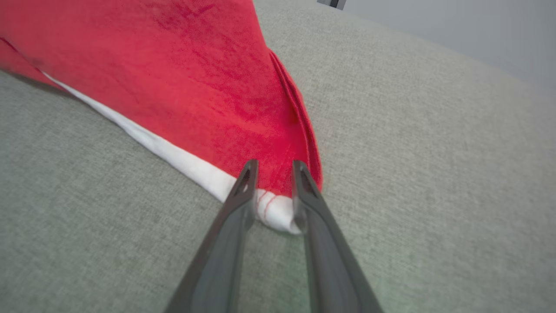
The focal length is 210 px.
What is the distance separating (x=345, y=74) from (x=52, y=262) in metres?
0.20

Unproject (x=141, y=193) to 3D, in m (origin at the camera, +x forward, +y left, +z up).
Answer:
(0.097, 0.062, -0.018)

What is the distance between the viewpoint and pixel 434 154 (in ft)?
0.44

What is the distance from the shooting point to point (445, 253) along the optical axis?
0.324 ft

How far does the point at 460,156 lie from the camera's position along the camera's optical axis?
0.446 ft

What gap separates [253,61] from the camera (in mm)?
109

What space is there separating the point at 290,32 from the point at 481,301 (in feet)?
0.74

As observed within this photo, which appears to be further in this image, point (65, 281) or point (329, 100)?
point (329, 100)

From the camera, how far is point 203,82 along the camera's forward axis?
0.365ft

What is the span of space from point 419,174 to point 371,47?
0.481ft

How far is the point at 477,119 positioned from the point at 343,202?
0.15 m

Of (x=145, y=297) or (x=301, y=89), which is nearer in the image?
(x=145, y=297)

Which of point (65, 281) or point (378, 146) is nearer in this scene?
point (65, 281)

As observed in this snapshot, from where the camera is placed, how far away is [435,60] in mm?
223

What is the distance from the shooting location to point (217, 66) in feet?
0.36

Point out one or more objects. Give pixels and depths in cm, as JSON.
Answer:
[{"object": "garment", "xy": [196, 65], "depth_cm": 11.1}]

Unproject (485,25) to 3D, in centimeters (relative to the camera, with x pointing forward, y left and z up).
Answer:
(44.5, -46.6, 28.7)

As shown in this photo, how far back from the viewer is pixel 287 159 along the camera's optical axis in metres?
0.10
